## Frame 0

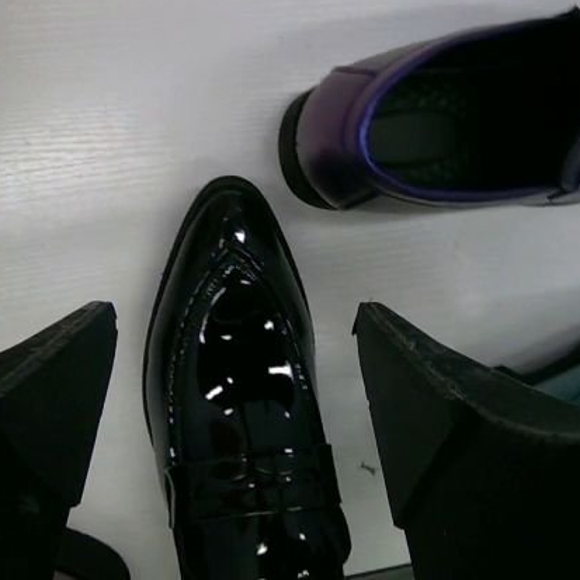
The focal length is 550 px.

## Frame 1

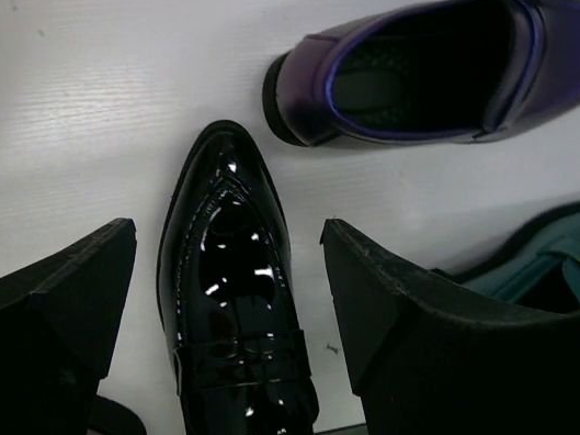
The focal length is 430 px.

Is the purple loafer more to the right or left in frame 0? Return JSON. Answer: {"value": "right"}
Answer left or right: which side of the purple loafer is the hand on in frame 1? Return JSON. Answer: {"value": "left"}
